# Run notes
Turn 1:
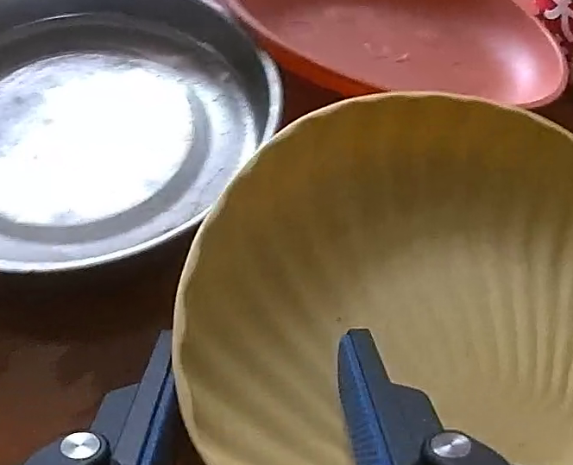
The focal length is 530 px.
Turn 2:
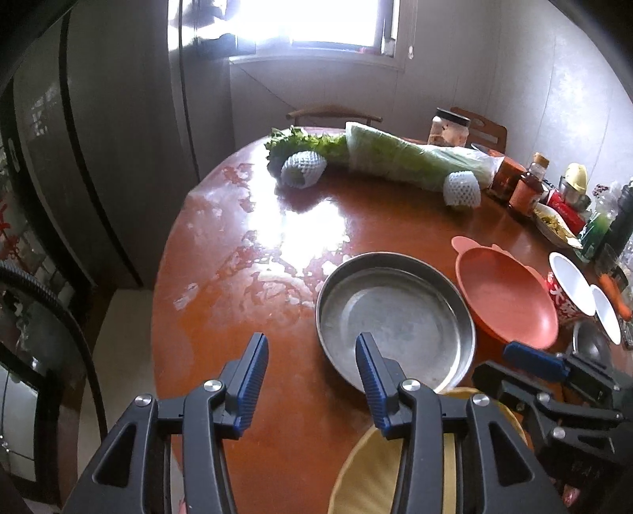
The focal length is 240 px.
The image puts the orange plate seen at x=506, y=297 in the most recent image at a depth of 21.8 centimeters.
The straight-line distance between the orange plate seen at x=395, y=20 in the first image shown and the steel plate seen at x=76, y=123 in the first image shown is 15.9 centimeters.
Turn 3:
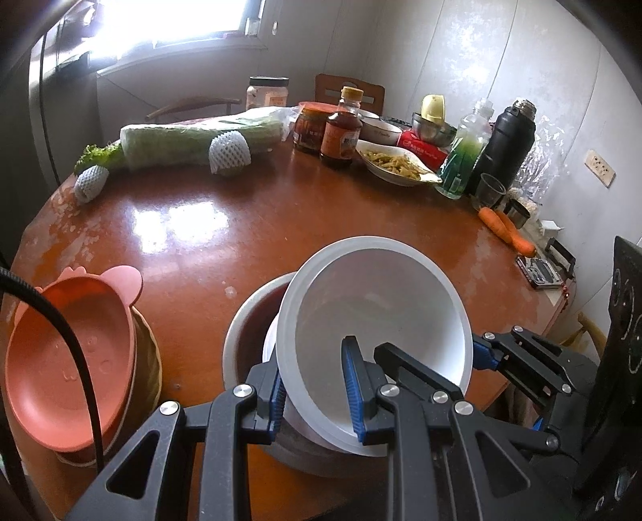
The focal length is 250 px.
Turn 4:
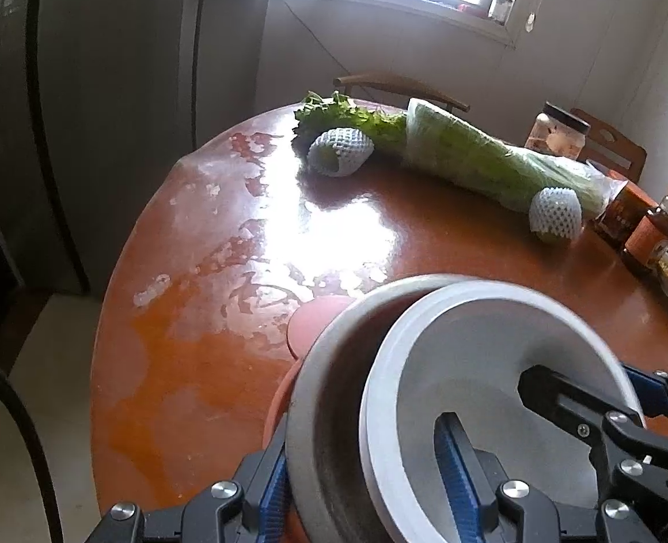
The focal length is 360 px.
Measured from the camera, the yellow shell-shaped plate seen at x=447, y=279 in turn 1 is 15.2 centimeters away.
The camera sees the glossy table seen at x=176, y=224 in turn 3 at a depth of 25.3 centimeters.
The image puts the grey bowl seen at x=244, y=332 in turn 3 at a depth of 14.8 centimeters.
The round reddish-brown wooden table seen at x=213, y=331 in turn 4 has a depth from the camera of 20.3 centimeters.
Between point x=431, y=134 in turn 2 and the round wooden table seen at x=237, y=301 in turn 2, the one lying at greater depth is point x=431, y=134 in turn 2.
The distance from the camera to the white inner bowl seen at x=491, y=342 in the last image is 12.3 centimeters.
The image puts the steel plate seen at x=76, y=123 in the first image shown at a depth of 16.9 centimeters.
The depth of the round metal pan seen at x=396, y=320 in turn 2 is 19.6 centimeters.
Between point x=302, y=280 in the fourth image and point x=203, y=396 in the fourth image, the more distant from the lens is point x=302, y=280 in the fourth image.
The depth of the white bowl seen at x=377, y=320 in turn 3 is 15.9 centimeters.
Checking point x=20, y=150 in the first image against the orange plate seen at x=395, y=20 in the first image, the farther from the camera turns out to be the orange plate seen at x=395, y=20 in the first image.
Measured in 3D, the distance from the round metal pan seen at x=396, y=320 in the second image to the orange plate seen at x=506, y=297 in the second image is 15.9 centimeters.
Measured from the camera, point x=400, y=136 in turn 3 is 48.0 centimeters away.
